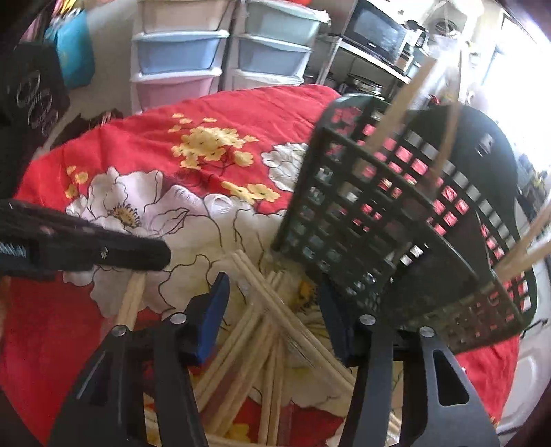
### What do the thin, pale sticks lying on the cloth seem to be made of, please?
They seem to be made of wood or bamboo.

### Which is at less depth: the surface at 427,231 or the surface at 96,271?
I'd say the surface at 427,231.

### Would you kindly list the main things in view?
Black gripper parts, pale sticks, a black perforated container, a floral cloth, stacked plastic bins

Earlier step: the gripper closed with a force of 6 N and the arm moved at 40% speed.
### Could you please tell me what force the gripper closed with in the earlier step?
6 N

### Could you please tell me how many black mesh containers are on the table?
There is one black mesh container on the table.

